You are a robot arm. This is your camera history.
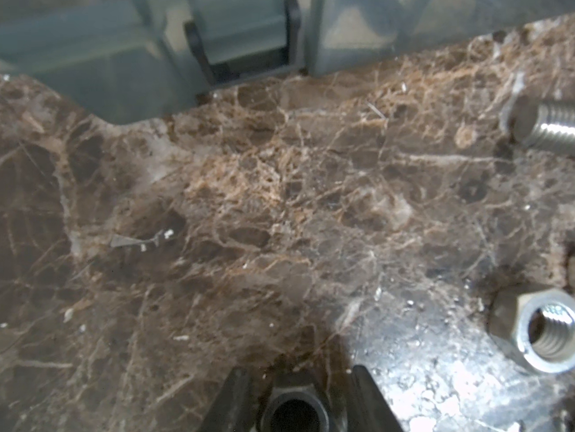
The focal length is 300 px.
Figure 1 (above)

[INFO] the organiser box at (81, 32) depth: 5.8 cm
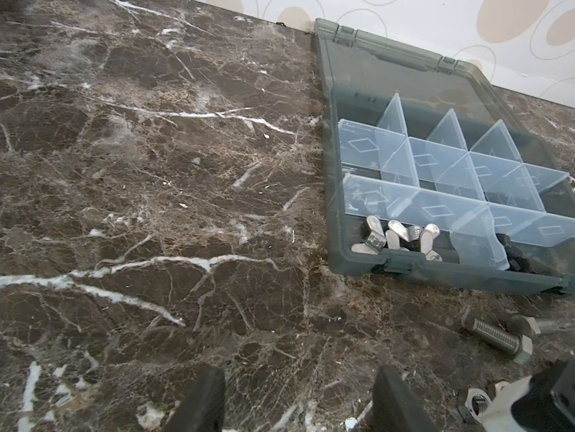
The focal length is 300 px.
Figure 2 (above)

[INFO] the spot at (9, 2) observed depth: 34.4 cm
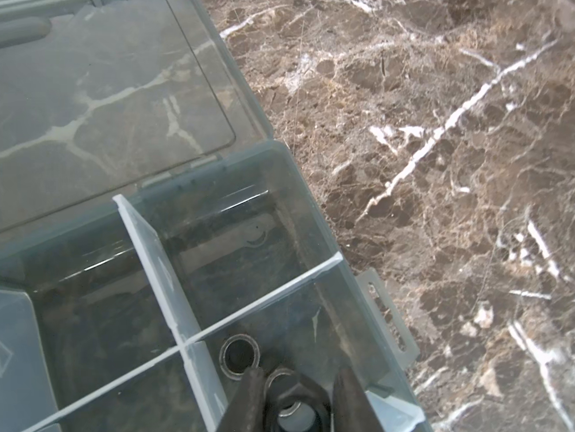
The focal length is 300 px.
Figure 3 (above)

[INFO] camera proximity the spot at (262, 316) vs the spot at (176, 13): the spot at (262, 316)
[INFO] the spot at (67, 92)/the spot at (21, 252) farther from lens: the spot at (67, 92)
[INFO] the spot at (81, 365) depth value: 15.6 cm
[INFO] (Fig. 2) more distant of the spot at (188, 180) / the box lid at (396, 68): the box lid at (396, 68)
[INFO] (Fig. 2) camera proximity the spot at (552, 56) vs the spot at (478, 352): the spot at (478, 352)
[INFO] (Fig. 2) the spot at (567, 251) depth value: 33.1 cm
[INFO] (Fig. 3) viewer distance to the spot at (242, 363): 15.4 cm
